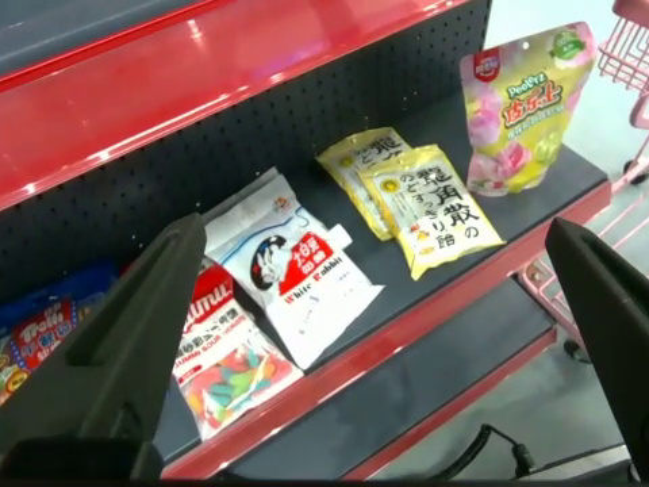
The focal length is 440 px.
Prompt: How far does the spot at [143, 92] lie from the point of view of this shot? Give it in cm. Digits only.
Response: 17.4

Prompt: What's the camera's distance to the spot at [500, 210]? Give it in cm. Digits only.
Response: 61.2

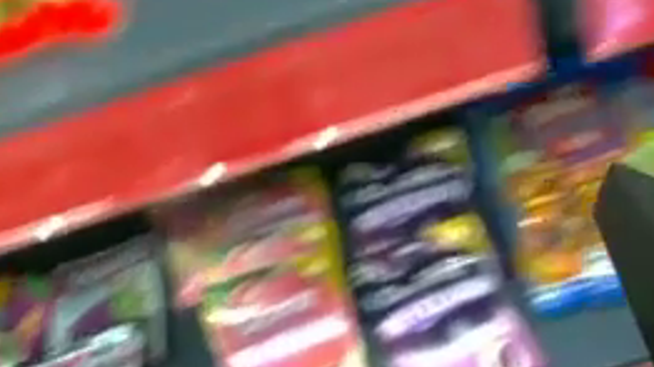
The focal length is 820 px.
Prompt: How far does the spot at [313, 310] lie from the point of view of this shot? Give it in cm. Digits only.
Response: 65.9

Prompt: What's the camera's distance to the spot at [485, 238]? Give it in cm. Digits only.
Response: 69.4

